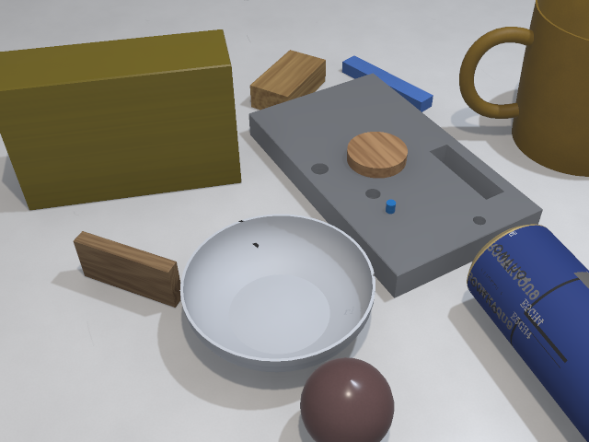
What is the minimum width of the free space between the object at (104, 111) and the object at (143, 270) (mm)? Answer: 58
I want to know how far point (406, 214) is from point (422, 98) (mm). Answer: 140
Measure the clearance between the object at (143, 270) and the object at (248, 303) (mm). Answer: 5
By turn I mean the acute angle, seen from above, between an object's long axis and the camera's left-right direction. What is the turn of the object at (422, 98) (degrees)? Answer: 47
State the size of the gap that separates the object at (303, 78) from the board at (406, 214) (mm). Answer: 3
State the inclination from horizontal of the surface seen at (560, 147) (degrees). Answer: 86
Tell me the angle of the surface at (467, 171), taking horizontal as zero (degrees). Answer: 90
